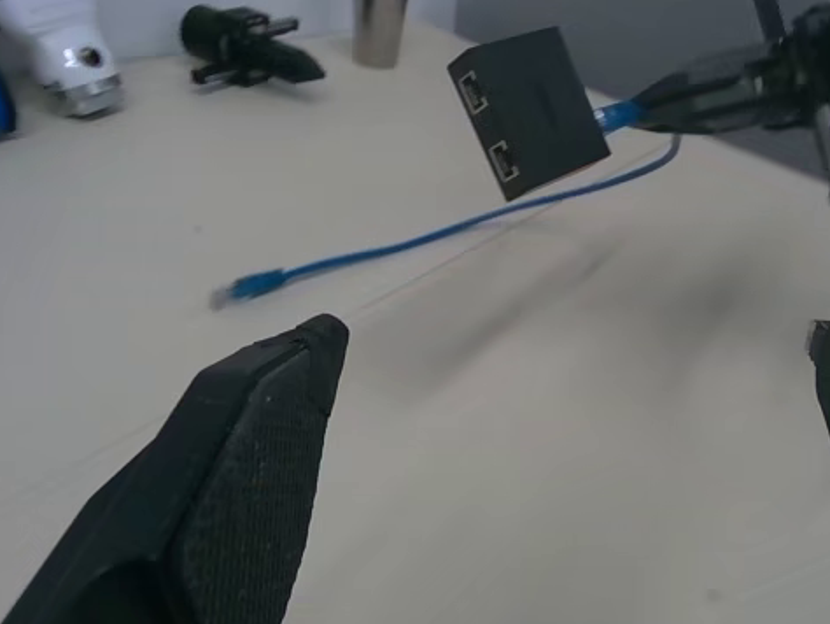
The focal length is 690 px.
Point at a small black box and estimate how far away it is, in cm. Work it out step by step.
Pixel: (522, 92)
Opposite edges: (499, 40), (559, 176)
Span in pixels = sqrt((559 - 499)^2 + (176 - 40)^2) = 149 px
True span: about 6.1 cm
Distance = focal length * true span / span in pixels = 690 * 6.1 / 149 = 28.2 cm
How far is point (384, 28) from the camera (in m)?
0.734
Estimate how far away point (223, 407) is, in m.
0.071
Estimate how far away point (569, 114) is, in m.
0.296
